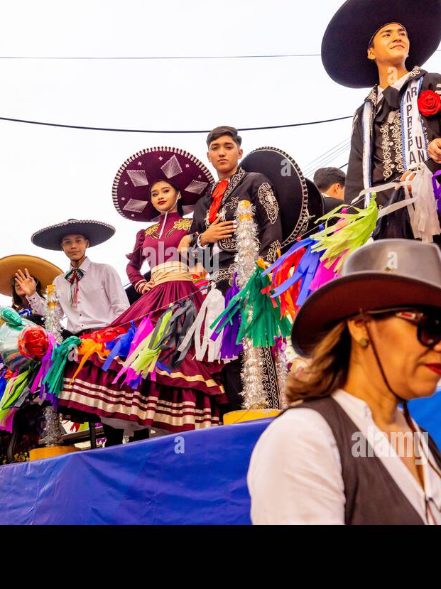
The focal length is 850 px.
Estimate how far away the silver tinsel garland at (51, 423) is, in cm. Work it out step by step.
Opposite edges: (52, 405), (46, 446)
Physical span: about 26.7 cm
Span in pixels = sqrt((52 - 46)^2 + (446 - 405)^2) = 41 px
Depth = focal length * physical span / span in pixels = 850 * 26.7 / 41 = 553.5 cm
